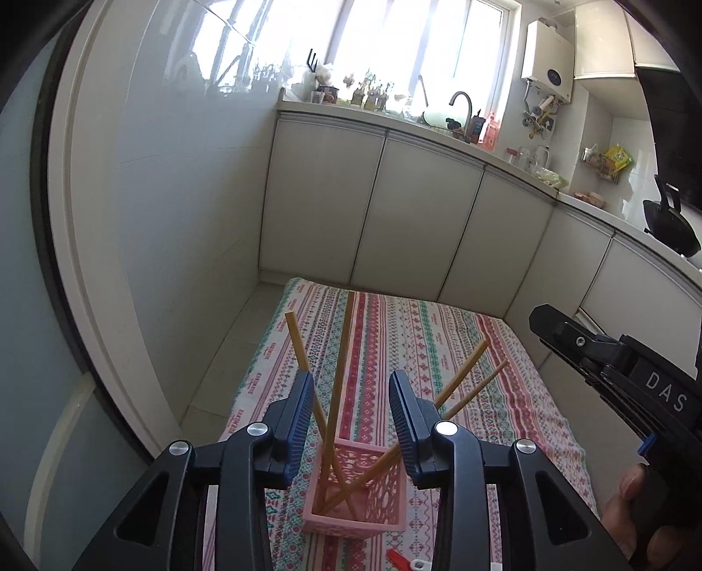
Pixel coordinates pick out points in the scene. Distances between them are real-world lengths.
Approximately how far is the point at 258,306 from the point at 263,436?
1024 mm

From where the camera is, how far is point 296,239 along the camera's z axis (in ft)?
3.480

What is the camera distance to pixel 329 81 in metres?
1.096

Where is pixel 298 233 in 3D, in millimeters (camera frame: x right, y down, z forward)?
(-218, -301, 1048)

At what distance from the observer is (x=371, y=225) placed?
1.023 metres

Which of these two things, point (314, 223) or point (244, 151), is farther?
point (314, 223)

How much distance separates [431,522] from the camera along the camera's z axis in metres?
0.235

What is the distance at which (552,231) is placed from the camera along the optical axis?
0.933 m

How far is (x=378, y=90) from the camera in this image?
116.2 cm

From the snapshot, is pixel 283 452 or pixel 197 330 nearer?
pixel 283 452

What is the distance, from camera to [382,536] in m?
0.216

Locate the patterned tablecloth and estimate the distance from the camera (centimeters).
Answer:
(395, 342), 51.5 centimeters

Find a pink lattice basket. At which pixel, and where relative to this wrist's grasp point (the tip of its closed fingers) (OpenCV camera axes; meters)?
(369,496), offset (0.019, 0.174, 0.117)

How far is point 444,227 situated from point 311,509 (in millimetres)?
1060

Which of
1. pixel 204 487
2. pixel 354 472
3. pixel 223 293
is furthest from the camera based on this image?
pixel 223 293

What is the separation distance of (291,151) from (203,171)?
19.44 inches

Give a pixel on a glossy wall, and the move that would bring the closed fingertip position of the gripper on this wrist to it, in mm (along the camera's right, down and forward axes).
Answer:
(184,197), offset (-337, -258, 305)

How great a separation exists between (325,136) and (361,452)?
38.47 inches

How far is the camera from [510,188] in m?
0.901

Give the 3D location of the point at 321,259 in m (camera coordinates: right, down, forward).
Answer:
(-0.127, -0.202, 1.110)
